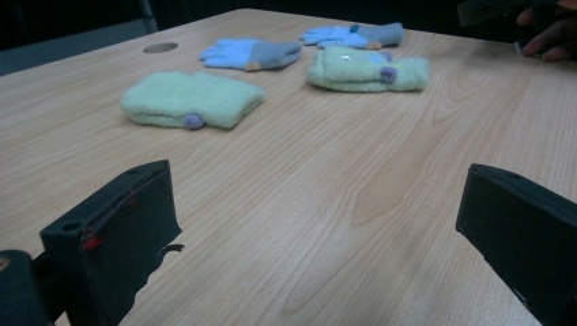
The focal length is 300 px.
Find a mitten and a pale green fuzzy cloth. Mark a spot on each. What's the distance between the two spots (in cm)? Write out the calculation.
Mitten: pixel (253, 55), depth ≈ 35.0 cm
Pale green fuzzy cloth: pixel (174, 94), depth ≈ 25.6 cm
Offset in the image plane ≈ 9.0 cm
Depth offset = 35.0 - 25.6 = 9.4 cm
Total distance = sqrt(offset in the image plane^2 + depth offset^2) = sqrt(9.0^2 + 9.4^2) = 13.0 cm
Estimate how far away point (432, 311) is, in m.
0.124
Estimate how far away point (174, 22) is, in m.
1.871
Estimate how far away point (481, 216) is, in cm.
8.4
